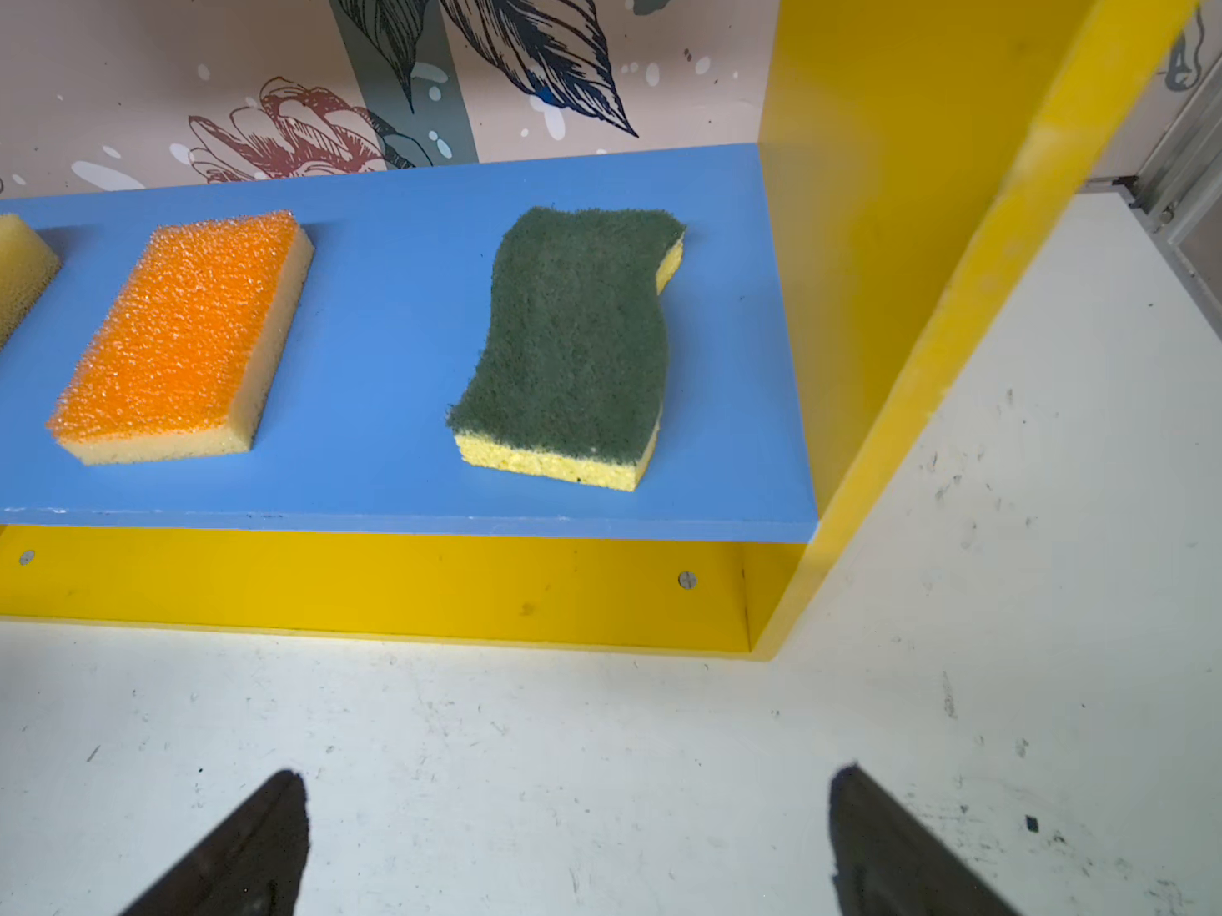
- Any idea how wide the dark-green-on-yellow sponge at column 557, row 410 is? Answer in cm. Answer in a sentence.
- Edge to edge, the dark-green-on-yellow sponge at column 557, row 410 spans 6.4 centimetres.
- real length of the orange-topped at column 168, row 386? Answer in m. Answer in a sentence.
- The span of the orange-topped at column 168, row 386 along its longest direction is 0.113 metres.
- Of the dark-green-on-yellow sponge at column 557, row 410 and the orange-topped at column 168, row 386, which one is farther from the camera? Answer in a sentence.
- Of the orange-topped at column 168, row 386 and the dark-green-on-yellow sponge at column 557, row 410, the camera is farther from the orange-topped.
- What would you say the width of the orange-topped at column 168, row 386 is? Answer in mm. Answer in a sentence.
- The real-world width of the orange-topped at column 168, row 386 is close to 74 millimetres.
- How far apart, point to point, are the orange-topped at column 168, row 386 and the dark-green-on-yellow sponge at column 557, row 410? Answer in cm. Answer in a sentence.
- The orange-topped at column 168, row 386 and the dark-green-on-yellow sponge at column 557, row 410 are 15.2 centimetres apart.
